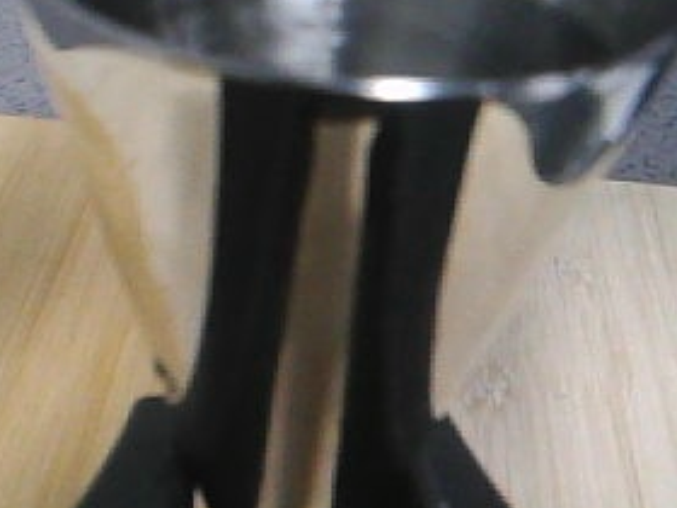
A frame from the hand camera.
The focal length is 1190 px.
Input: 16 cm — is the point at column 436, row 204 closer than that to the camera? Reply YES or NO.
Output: YES
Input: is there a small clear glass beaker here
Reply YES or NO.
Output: NO
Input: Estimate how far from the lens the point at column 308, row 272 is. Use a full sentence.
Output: The point at column 308, row 272 sits 6.9 cm from the camera.
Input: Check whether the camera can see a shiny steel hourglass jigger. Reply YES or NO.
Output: YES
